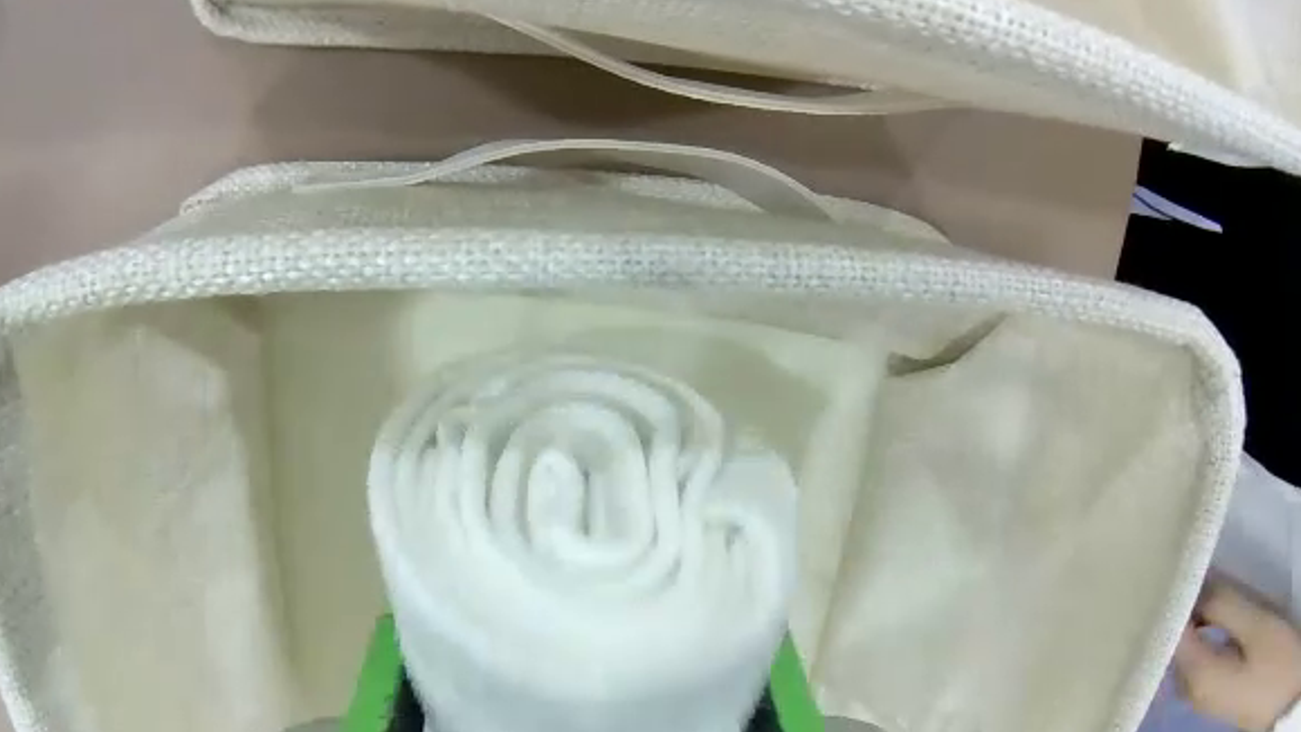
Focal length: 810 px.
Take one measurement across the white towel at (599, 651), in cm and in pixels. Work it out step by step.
True size ≈ 5.4 cm
Endpoints: (403, 651), (774, 651)
Size in the image = 774 − 403 = 371 px
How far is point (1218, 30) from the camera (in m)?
0.106
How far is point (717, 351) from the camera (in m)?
0.221
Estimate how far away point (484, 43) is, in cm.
17.8
